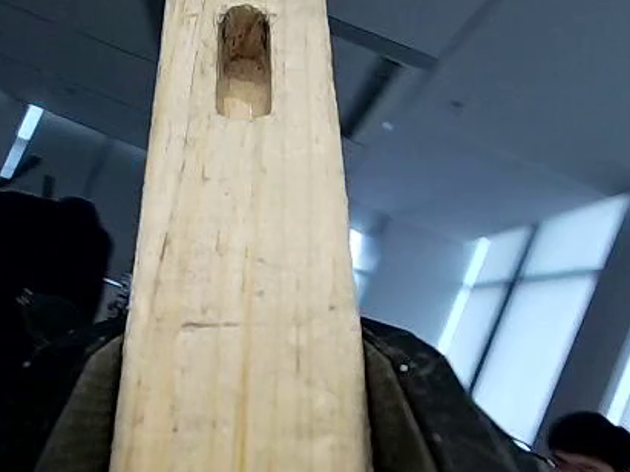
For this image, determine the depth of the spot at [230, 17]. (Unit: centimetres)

Maybe 11.4 cm.

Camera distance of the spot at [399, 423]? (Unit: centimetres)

The spot at [399, 423] sits about 6.1 cm away.

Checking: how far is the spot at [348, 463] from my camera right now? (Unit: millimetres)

Estimated at 65 mm.

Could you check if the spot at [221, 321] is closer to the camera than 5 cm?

no

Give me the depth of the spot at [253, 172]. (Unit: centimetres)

Its depth is about 9.2 cm.

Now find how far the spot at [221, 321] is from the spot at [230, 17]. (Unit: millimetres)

74 mm or so.

